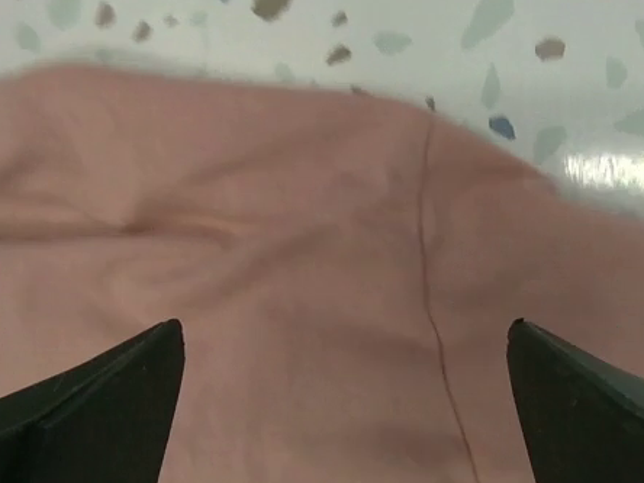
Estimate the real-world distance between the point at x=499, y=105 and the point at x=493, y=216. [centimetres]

approx. 4.3 centimetres

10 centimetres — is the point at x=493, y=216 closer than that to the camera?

nope

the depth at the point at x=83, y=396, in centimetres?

approx. 9.5 centimetres

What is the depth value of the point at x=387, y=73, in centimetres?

approx. 22.5 centimetres

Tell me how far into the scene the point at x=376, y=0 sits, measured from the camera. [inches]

approx. 8.8 inches

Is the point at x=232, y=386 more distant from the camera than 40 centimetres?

nope

